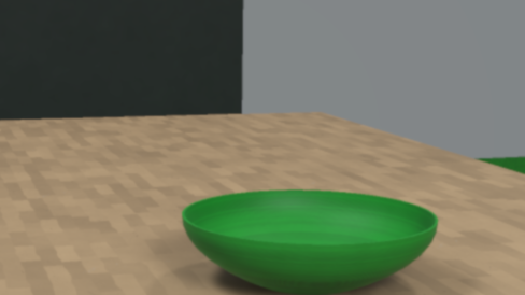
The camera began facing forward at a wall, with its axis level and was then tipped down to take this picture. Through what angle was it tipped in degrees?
Approximately 9 degrees
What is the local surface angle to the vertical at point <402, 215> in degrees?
Approximately 22 degrees
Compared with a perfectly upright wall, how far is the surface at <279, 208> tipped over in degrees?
Approximately 29 degrees
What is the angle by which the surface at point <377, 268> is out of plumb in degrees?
Approximately 42 degrees
